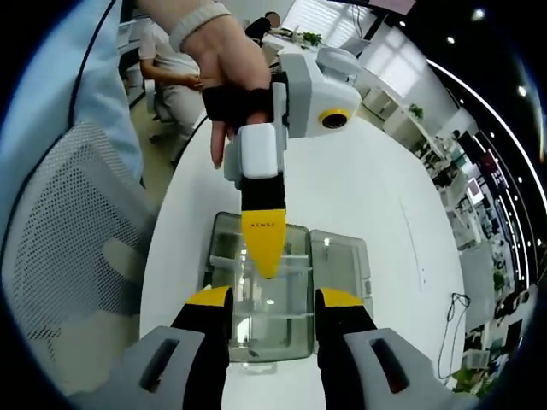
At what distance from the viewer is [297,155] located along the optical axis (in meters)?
0.363

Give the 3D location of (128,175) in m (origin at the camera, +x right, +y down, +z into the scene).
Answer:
(-0.165, -0.038, 0.153)

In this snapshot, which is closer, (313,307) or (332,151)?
(313,307)

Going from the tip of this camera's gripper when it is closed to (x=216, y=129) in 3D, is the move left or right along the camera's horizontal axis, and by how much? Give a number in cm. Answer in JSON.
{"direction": "left", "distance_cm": 5.5}

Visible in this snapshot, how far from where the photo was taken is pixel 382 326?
23.3 centimetres

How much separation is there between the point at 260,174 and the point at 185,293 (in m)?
0.171

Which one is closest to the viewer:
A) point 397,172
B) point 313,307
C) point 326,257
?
point 313,307

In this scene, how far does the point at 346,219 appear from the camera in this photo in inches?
12.73

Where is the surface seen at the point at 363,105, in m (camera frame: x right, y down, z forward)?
(2.231, -2.585, 3.574)

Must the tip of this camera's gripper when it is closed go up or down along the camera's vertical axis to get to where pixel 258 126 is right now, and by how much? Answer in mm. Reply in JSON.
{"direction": "up", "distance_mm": 108}

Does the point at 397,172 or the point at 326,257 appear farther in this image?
the point at 397,172

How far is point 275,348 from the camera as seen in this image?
175 millimetres

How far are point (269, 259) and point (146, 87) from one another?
1.042m

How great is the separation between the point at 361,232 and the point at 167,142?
1342 mm

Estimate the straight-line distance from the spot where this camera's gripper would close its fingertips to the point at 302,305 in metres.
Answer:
0.089

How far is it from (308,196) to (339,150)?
214 mm

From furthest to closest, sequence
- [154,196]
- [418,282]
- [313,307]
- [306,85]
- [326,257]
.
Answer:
[154,196], [418,282], [326,257], [313,307], [306,85]

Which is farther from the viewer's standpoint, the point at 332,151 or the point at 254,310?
the point at 332,151

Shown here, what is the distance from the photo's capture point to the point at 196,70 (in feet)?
2.291

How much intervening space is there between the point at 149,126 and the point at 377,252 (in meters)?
1.635

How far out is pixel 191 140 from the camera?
286 millimetres

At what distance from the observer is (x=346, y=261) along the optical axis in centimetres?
24.6

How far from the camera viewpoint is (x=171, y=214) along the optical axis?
0.708 feet

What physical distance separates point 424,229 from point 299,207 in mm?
492

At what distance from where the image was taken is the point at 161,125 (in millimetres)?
1132

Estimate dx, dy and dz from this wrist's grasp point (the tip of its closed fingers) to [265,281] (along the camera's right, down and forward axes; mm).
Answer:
(-15, 31, 92)

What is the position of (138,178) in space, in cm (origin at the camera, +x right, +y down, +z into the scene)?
(-22.6, -5.2, 23.8)
